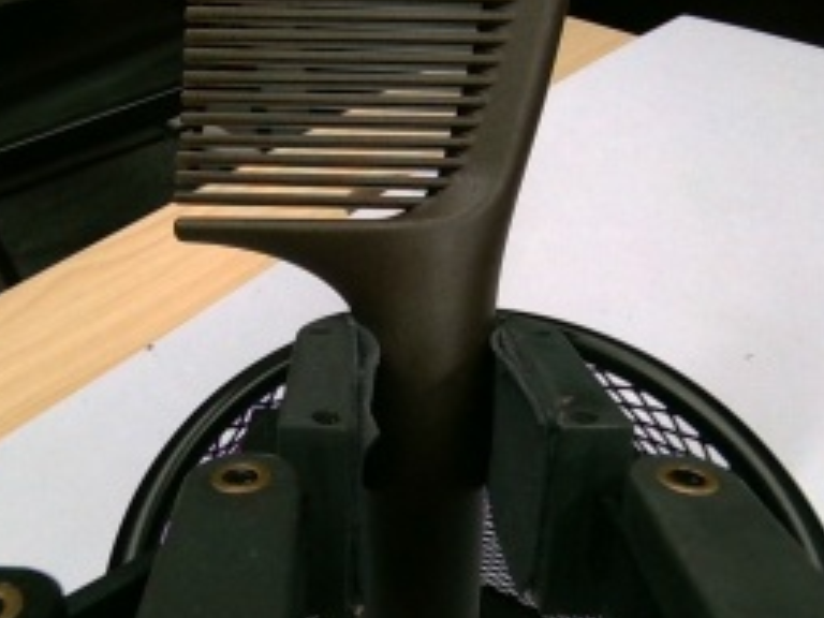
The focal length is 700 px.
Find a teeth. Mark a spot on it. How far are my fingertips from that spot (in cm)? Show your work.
Where the fingertips would meet: at (439, 386), depth ≈ 11.2 cm
Teeth: at (336, 75), depth ≈ 9.9 cm
Ahead = object depth - fingertip depth = 9.9 - 11.2 = -1.3 cm
Right of the fingertips ≈ -1.6 cm
Down from the fingertips ≈ -4.4 cm
Straight-line distance = √(ahead² + right² + down²) = √((-1.3)² + (-1.6)² + (-4.4)²) = 4.9 cm
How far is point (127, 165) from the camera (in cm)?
151.0
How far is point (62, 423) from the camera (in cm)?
22.9
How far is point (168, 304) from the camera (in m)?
0.297
